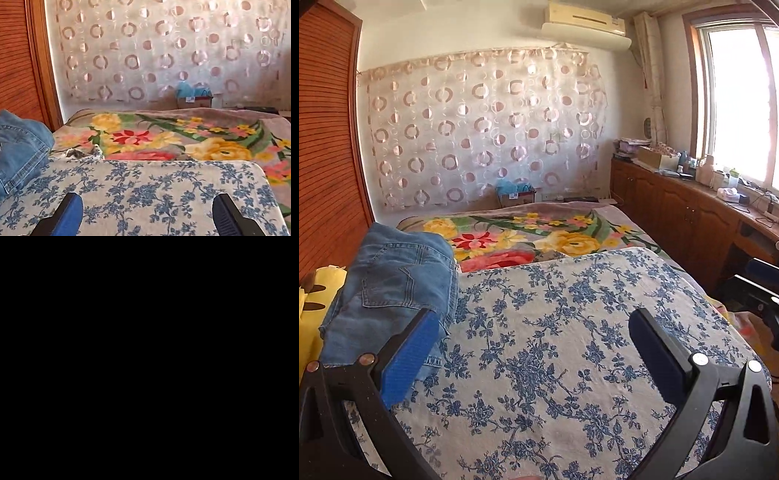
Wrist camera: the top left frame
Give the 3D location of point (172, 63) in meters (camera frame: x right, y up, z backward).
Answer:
(0.250, 0.510, -2.074)

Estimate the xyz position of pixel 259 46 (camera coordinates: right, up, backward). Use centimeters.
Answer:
(101.2, 66.2, -179.1)

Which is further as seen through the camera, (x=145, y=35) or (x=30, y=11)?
(x=145, y=35)

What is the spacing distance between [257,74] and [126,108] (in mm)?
1336

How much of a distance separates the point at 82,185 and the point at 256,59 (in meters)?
1.903

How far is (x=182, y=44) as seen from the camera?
78.04 inches

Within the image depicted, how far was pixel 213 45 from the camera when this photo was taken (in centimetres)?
192.0

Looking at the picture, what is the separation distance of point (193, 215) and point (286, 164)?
74.7 centimetres

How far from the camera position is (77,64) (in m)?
2.263

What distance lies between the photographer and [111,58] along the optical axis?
217.4 cm

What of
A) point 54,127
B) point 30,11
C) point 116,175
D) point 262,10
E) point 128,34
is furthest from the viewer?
point 128,34

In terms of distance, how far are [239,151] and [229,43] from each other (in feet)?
4.002

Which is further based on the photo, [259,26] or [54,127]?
[259,26]

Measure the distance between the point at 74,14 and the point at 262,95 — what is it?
6.561ft

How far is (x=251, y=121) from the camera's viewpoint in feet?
4.324

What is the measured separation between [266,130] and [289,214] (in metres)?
0.674

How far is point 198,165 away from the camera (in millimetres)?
528

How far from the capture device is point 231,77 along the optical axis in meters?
1.974

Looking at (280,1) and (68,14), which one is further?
(68,14)

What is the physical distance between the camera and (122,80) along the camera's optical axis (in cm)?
223.6

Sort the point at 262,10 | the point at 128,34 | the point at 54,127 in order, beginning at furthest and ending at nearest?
the point at 128,34 > the point at 262,10 > the point at 54,127

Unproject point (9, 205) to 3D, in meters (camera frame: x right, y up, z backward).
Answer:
(-0.292, -0.178, -0.393)

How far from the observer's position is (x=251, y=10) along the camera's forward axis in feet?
5.549
